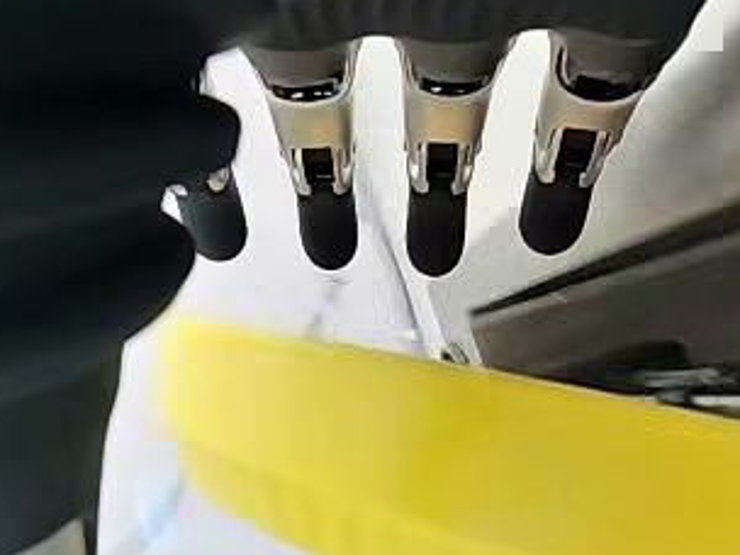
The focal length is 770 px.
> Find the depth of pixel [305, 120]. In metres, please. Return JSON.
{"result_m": 0.148}
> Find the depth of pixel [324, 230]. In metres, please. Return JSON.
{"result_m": 0.181}
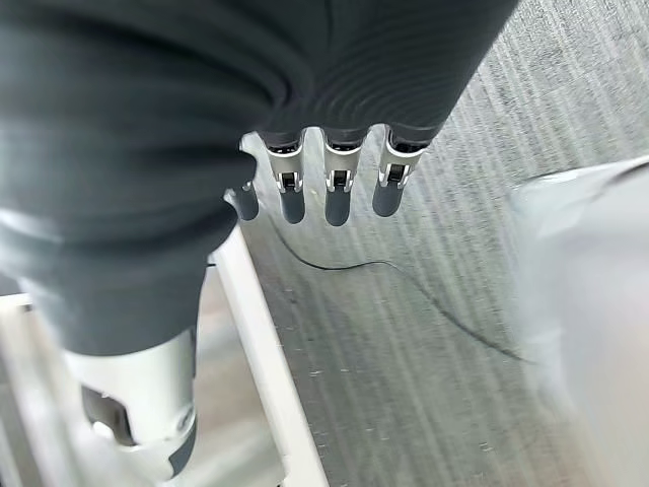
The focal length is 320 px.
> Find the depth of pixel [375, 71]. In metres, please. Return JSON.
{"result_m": 0.066}
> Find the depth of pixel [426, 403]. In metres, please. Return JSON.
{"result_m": 0.726}
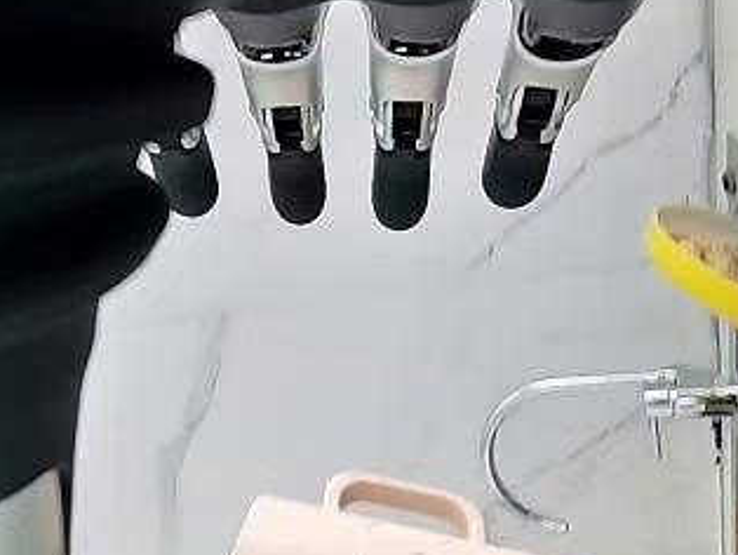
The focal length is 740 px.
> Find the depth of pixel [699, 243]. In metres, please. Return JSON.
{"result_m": 0.631}
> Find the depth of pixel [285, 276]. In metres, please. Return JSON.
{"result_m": 1.087}
